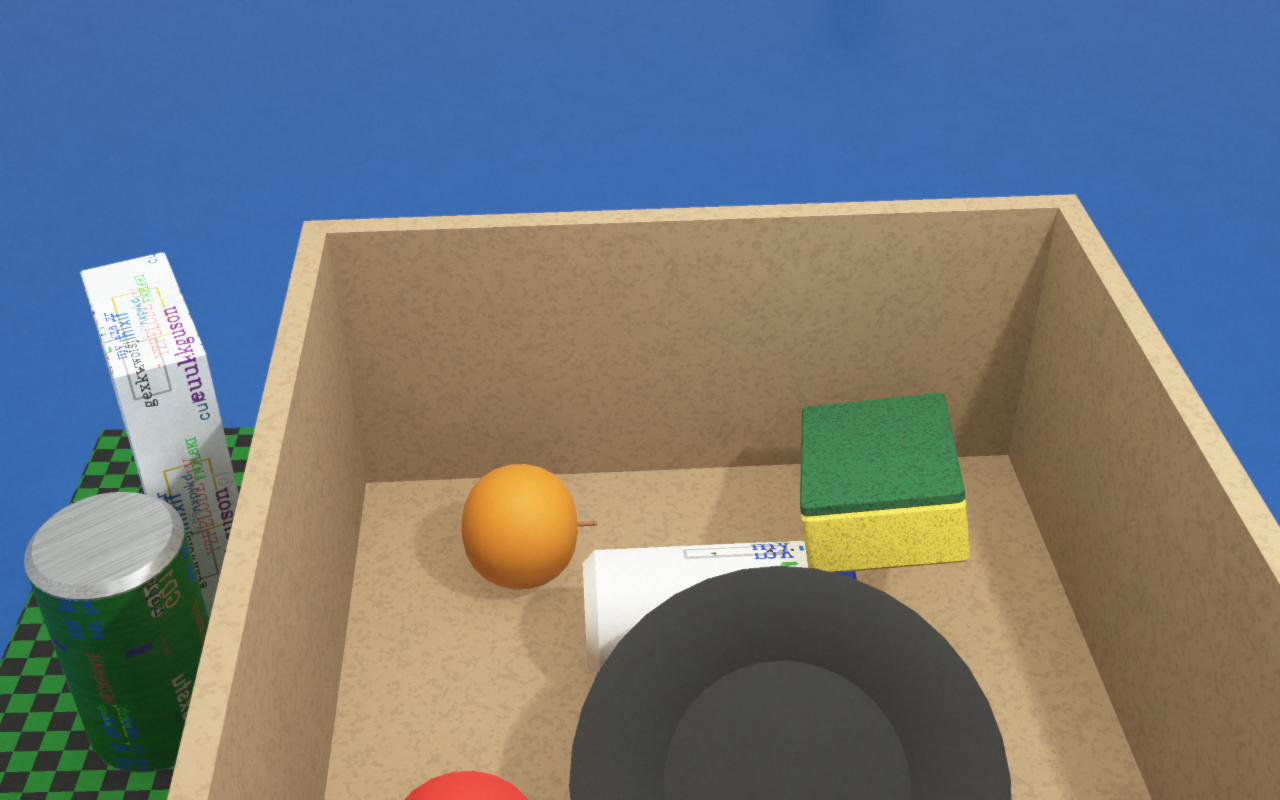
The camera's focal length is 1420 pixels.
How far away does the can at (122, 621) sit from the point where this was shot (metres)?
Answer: 0.60m
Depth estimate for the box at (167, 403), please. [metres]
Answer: 0.62m
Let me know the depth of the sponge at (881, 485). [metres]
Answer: 0.65m
